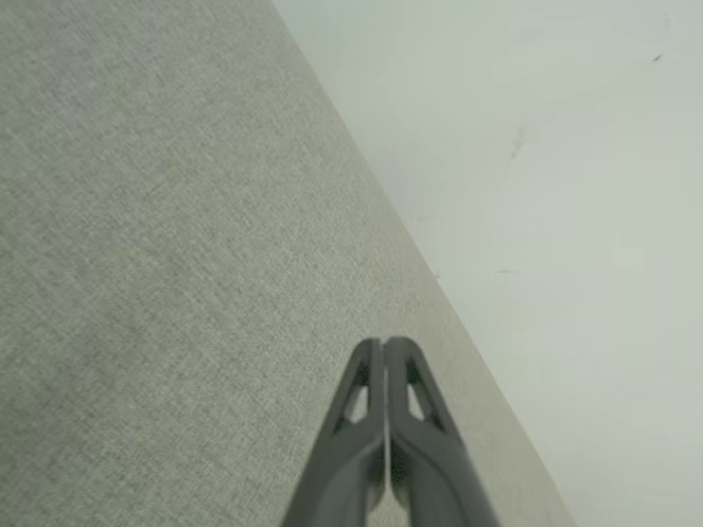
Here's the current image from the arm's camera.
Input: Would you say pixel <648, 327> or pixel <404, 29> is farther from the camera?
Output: Pixel <648, 327>
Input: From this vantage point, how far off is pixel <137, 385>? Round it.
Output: 0.15 m
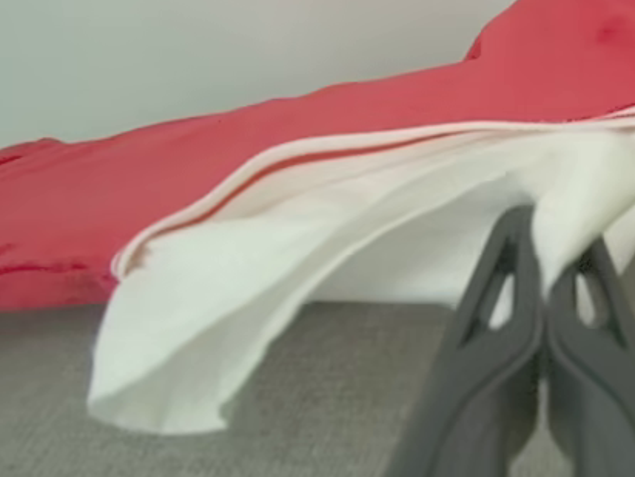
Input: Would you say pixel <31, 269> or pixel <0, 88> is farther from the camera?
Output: Pixel <0, 88>
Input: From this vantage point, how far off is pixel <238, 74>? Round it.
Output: 0.69 m
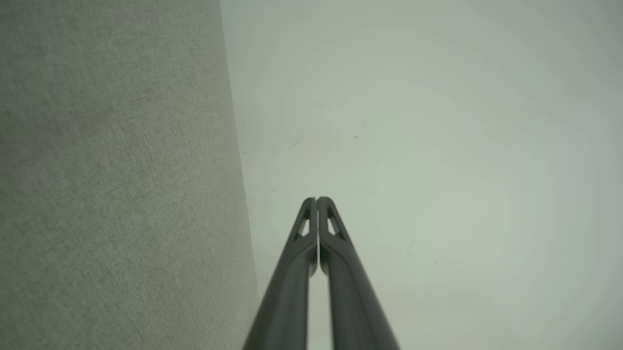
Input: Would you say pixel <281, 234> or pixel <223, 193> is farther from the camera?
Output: Pixel <281, 234>
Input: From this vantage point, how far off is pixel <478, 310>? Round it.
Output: 1.04 m
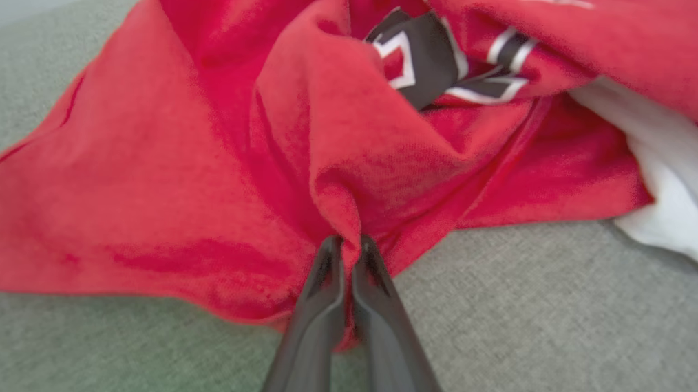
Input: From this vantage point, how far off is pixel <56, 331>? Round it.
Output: 0.08 m
